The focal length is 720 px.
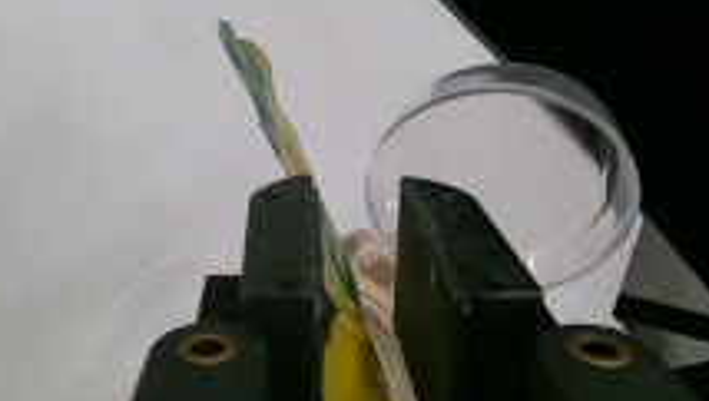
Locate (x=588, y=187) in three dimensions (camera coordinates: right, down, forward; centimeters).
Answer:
(6.9, -0.4, 22.2)

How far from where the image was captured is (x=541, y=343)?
0.256 ft

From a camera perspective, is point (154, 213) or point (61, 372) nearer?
point (61, 372)

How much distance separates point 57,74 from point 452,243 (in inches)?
10.77

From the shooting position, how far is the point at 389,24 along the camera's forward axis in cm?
46.2

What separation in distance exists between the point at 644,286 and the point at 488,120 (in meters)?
1.526

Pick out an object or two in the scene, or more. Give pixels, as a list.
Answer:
- clear plastic cup (511, 164)

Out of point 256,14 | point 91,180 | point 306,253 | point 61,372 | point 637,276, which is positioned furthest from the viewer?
point 637,276

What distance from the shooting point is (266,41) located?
396 millimetres

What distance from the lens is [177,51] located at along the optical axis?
358mm

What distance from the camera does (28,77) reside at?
0.305 meters

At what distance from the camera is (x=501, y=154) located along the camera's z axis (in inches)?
8.73

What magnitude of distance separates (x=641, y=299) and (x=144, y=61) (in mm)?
1333

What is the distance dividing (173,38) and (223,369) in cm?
31.5

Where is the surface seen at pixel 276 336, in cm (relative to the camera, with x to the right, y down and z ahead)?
(-0.9, 1.5, 8.0)

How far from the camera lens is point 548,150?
0.218 meters

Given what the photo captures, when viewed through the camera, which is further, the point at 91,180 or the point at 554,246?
the point at 91,180

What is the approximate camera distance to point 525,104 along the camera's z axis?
20.9 cm
